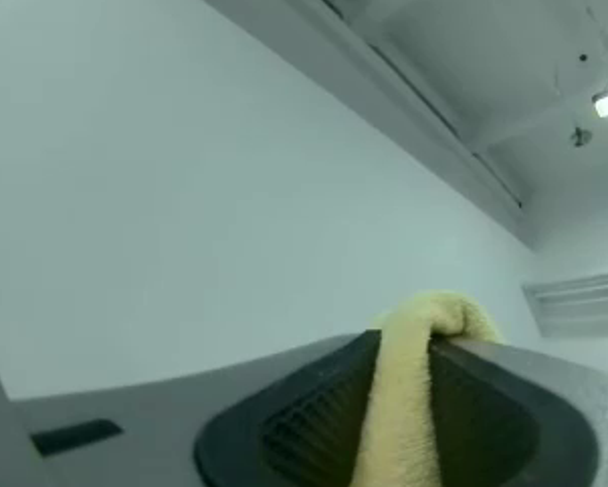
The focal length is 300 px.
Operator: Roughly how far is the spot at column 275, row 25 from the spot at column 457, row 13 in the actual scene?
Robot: 1.370 metres
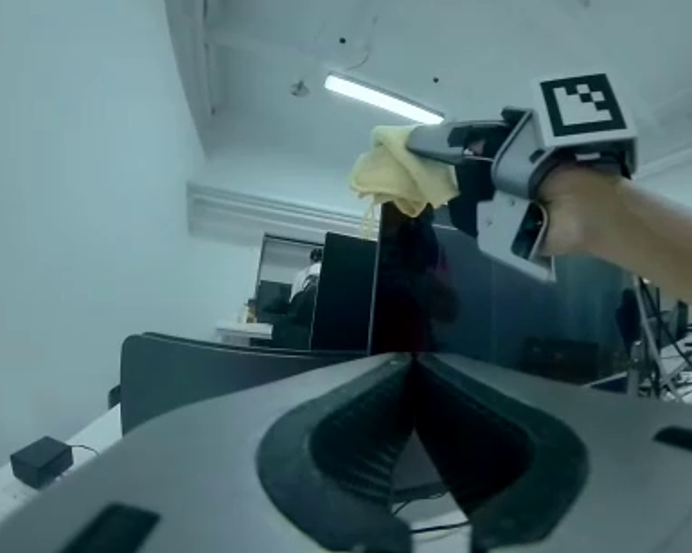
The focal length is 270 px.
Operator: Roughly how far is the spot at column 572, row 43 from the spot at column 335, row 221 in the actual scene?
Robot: 3.285 metres
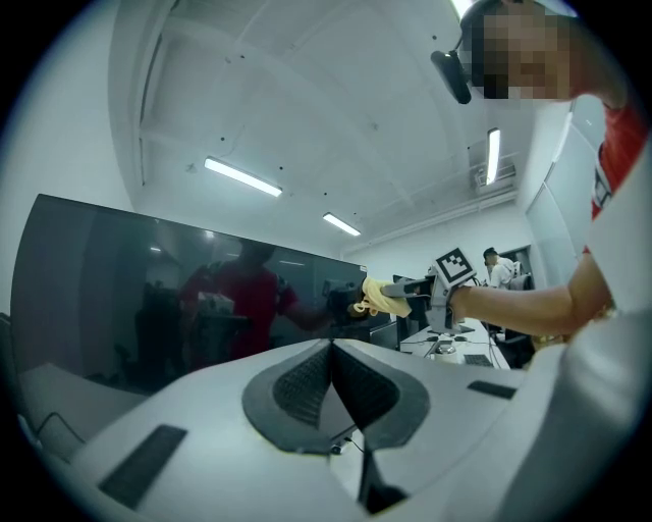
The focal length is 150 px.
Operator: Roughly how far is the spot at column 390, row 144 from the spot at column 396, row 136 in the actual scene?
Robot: 0.169 metres
